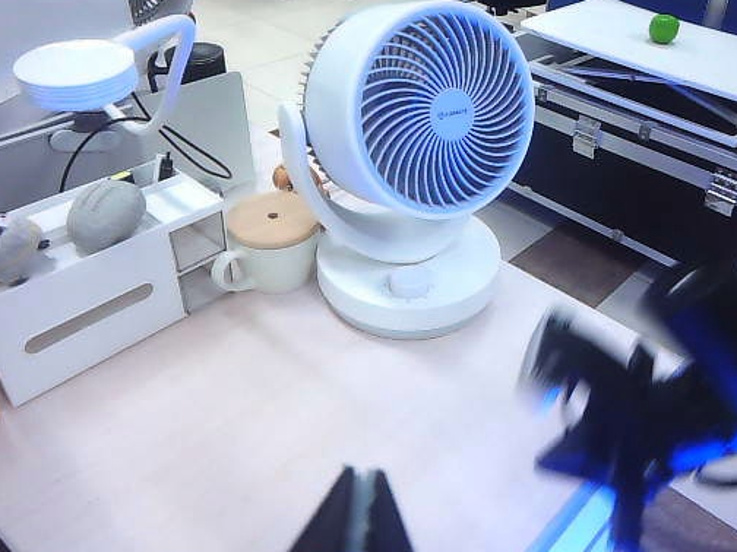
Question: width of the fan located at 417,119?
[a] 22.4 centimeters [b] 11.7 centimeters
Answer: a

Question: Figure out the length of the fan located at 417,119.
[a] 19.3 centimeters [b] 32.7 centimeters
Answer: b

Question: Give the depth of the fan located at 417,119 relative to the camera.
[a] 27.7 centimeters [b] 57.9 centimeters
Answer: b

